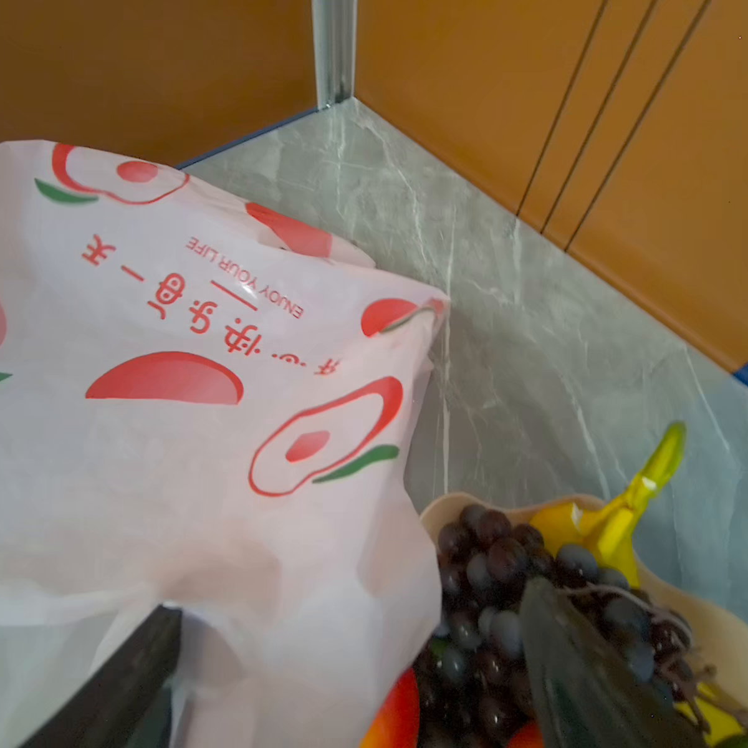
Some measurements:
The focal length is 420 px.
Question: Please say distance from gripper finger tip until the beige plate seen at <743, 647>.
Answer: Approx. 26.2 cm

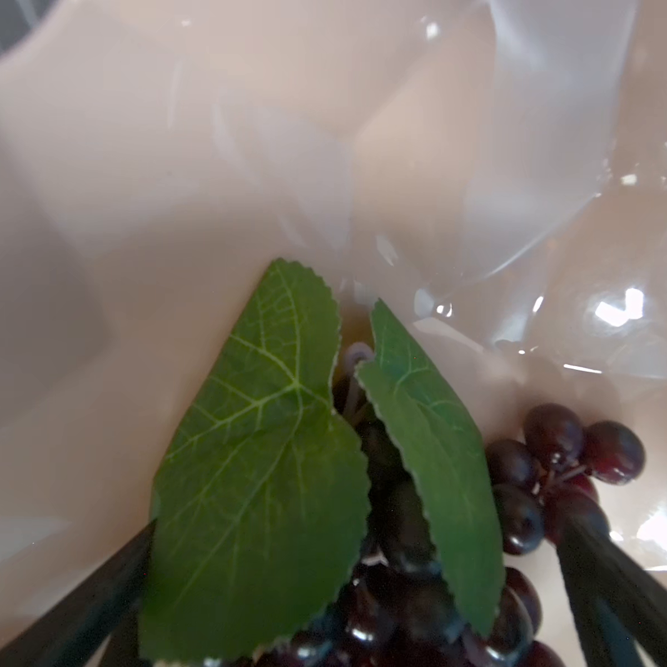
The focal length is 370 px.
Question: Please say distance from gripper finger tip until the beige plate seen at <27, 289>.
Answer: Approx. 8.7 cm

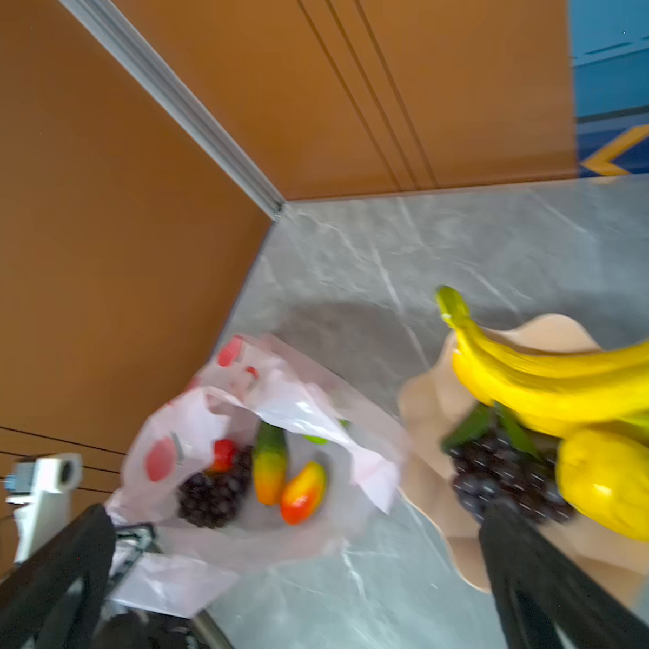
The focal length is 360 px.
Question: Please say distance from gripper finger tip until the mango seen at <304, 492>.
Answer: Approx. 42.8 cm

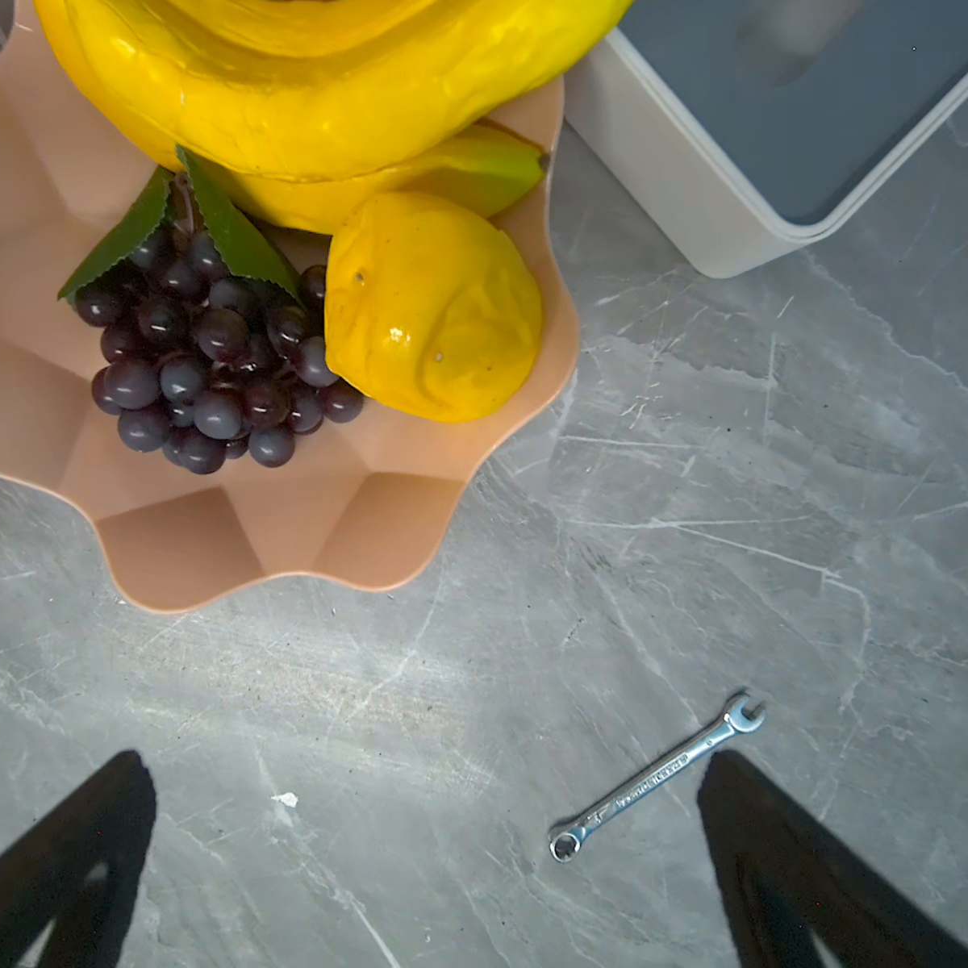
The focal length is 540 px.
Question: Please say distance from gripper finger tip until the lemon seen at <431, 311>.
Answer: Approx. 12.3 cm

